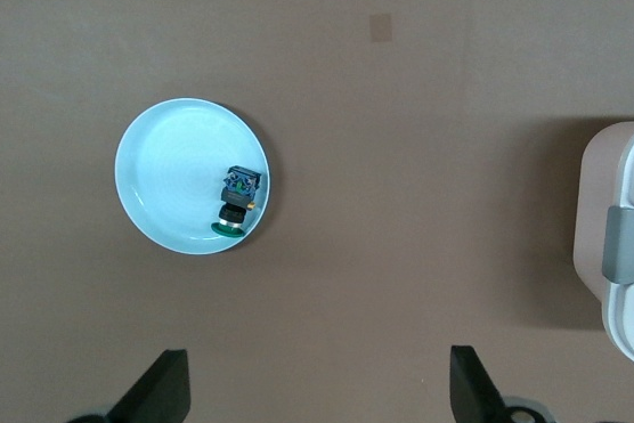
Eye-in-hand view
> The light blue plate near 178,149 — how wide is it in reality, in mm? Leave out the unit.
183
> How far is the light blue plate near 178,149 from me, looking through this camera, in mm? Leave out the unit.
524
